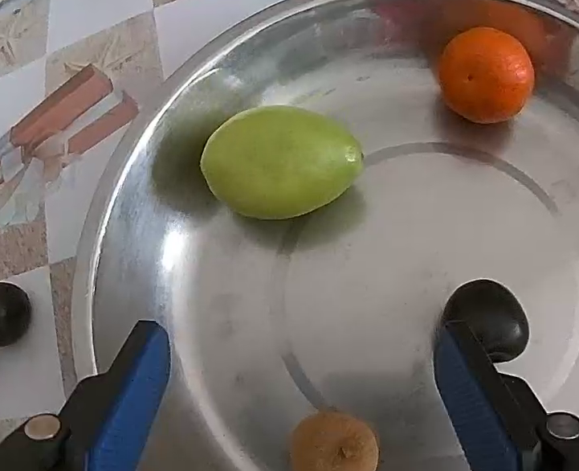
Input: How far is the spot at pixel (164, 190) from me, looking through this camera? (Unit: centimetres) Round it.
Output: Maybe 17 cm.
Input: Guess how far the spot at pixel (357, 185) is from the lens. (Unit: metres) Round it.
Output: Its depth is about 0.18 m.
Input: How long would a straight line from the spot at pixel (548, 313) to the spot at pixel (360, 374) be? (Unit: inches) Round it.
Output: About 3 in, straight-line.
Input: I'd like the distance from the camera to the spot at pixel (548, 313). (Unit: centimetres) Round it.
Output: I'd say 16 cm.
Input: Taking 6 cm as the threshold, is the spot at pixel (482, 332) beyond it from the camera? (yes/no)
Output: Yes
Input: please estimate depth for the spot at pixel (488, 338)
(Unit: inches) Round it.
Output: Close to 5 in.
